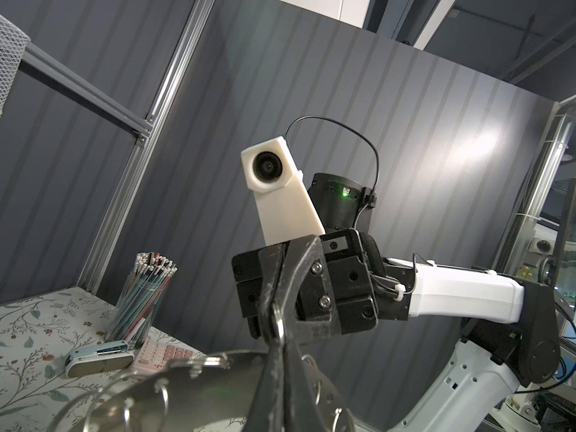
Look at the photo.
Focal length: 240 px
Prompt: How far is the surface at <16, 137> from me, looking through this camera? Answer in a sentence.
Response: The camera sees the surface at <16, 137> at a depth of 42.7 centimeters.

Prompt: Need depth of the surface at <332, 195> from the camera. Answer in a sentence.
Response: The z-distance from the camera to the surface at <332, 195> is 25.2 centimeters.

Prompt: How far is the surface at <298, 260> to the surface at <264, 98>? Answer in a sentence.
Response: The vector from the surface at <298, 260> to the surface at <264, 98> has a length of 65.2 centimeters.

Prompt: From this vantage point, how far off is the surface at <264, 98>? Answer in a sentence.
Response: The estimated depth of the surface at <264, 98> from the camera is 69.8 centimeters.

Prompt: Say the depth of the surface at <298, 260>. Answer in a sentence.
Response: Seen from the camera, the surface at <298, 260> lies at a depth of 14.7 centimeters.

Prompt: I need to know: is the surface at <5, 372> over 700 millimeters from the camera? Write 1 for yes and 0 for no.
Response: 0

